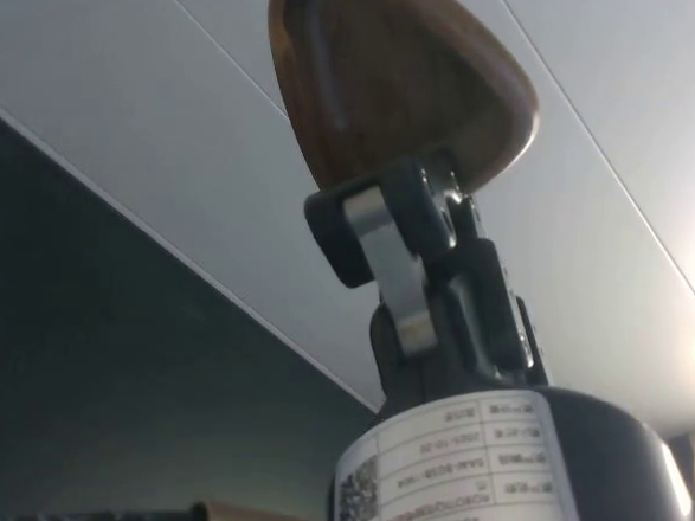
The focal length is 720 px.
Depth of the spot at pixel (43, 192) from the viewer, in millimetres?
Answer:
1068 millimetres
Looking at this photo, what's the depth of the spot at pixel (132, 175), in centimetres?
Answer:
110.2 centimetres
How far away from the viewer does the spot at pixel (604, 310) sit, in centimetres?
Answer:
127.9 centimetres
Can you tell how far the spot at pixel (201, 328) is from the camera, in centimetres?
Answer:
123.3 centimetres
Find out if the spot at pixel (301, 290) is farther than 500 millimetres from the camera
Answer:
yes
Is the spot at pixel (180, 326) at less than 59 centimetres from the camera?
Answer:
no
